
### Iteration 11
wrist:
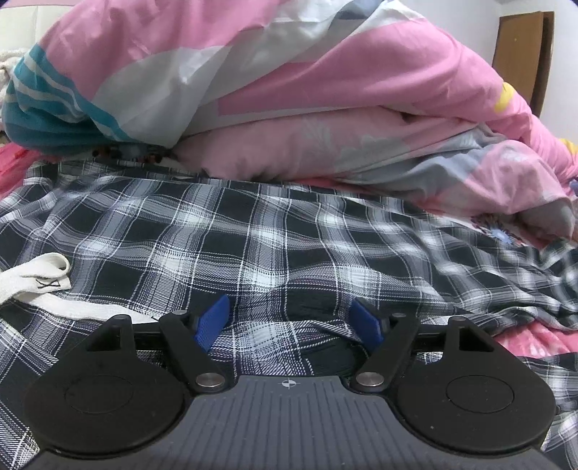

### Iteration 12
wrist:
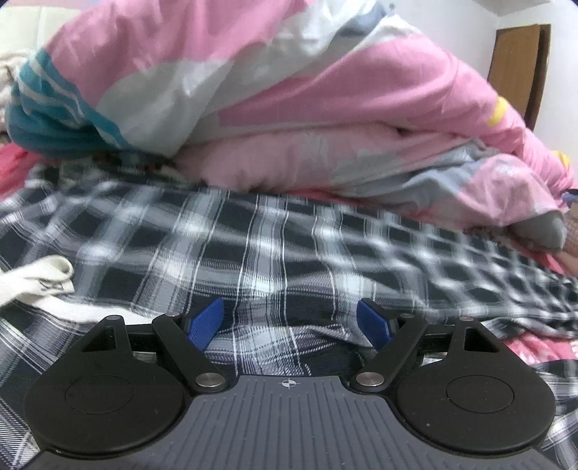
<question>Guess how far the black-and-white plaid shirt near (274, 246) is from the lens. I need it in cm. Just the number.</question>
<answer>21.0</answer>
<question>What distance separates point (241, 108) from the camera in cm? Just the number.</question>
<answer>24.5</answer>
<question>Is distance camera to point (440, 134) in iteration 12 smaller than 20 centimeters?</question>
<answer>No</answer>
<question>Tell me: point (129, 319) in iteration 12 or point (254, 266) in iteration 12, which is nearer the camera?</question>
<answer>point (129, 319) in iteration 12</answer>
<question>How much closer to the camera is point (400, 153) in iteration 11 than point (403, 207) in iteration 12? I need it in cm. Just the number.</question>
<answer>5.0</answer>
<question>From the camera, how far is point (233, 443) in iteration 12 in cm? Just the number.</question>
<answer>4.2</answer>
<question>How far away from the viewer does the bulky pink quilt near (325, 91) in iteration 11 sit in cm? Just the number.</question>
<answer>24.1</answer>
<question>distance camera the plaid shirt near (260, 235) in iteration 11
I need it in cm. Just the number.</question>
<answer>19.7</answer>
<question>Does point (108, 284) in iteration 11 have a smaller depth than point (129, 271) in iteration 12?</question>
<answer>Yes</answer>
